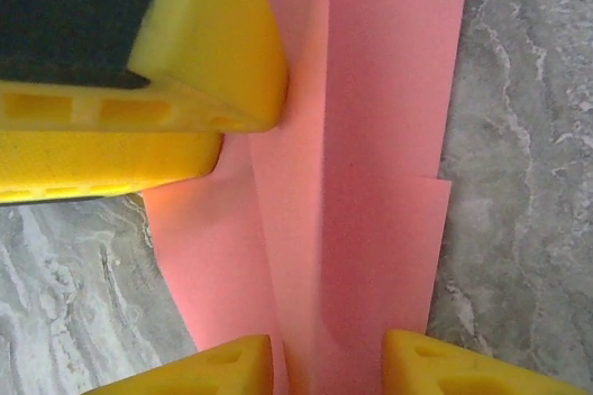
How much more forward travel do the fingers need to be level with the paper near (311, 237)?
0.7 in.
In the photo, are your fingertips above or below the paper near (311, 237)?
Below.
